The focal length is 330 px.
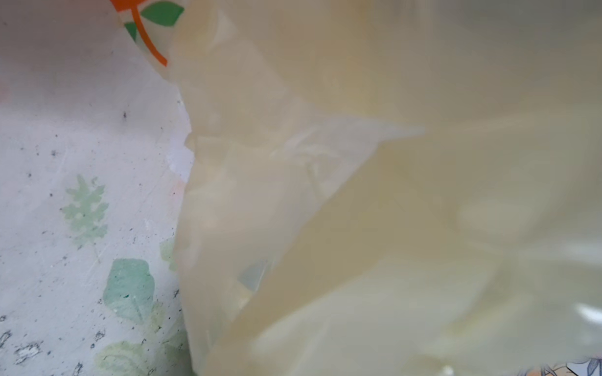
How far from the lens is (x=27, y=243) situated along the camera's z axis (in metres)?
0.125

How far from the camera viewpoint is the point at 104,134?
14.0 centimetres

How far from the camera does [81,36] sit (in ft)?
0.391

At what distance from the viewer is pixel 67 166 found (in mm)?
130

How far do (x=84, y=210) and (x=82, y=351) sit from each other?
81 mm

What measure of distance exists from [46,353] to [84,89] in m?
0.127

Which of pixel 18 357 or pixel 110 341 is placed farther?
pixel 110 341

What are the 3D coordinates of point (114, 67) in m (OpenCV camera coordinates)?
(-0.083, -0.051, 0.134)

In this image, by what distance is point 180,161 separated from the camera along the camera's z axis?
185mm

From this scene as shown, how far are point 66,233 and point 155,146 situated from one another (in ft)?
0.195

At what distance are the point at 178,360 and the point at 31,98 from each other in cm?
20.8

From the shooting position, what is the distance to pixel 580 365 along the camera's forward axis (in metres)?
0.668

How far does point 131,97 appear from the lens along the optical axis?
14.6 centimetres

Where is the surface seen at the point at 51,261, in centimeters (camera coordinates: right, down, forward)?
(-11.7, 3.2, 13.6)

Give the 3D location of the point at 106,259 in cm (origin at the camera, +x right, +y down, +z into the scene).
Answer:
(-10.5, 3.6, 16.2)

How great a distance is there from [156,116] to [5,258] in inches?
3.54

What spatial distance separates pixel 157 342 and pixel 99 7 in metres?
0.197

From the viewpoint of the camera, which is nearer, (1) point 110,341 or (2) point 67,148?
(2) point 67,148

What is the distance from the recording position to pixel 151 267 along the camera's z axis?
19.2 cm

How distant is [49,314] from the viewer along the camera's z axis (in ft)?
0.470
